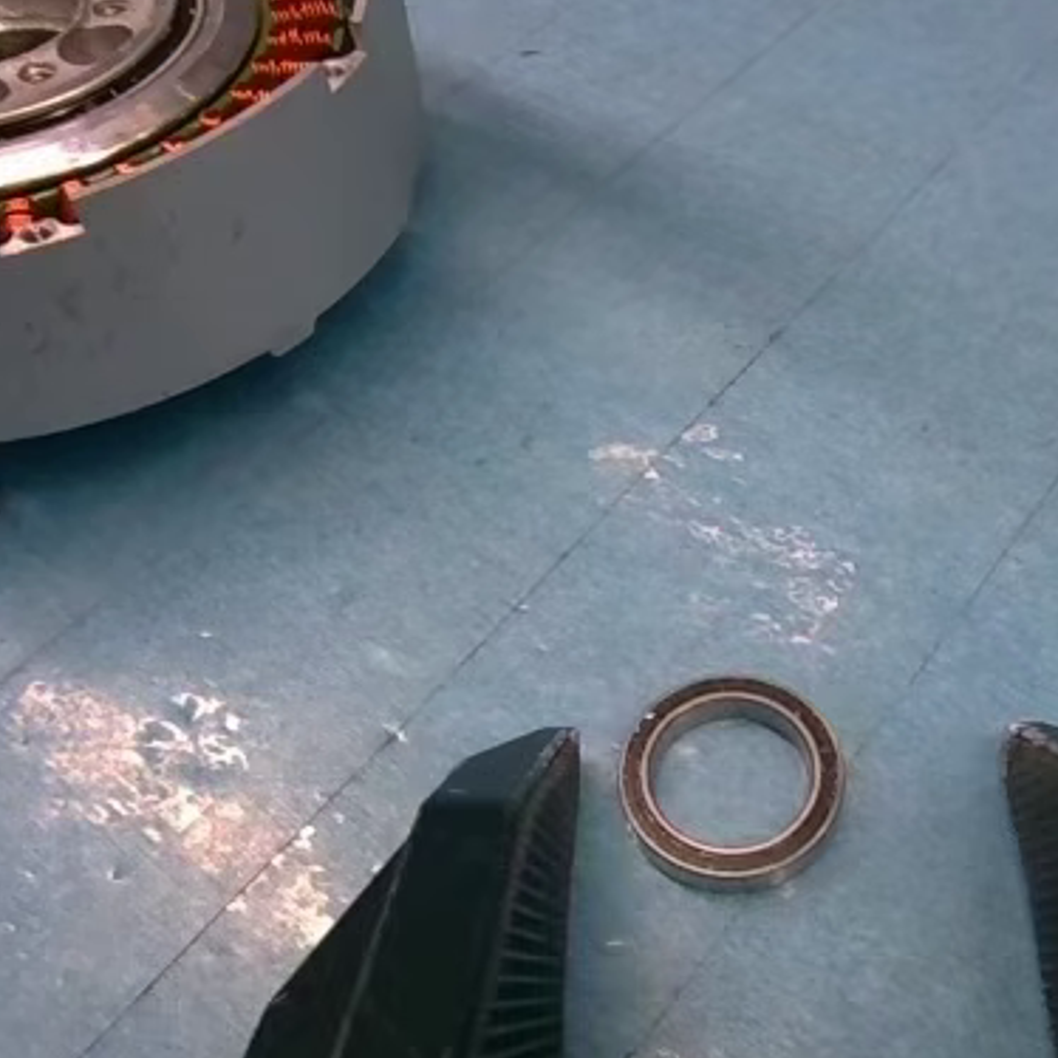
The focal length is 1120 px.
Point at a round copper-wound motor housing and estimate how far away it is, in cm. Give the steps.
Pixel: (770, 864)
Opposite edges: (620, 783), (844, 783)
Size in the image = 844 - 620 = 224 px
Actual size: about 2.1 cm
Depth = focal length * actual size / size in the image = 1120 * 2.1 / 224 = 10.5 cm
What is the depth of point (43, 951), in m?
0.101
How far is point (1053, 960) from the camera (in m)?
0.094
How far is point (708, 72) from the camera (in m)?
0.173
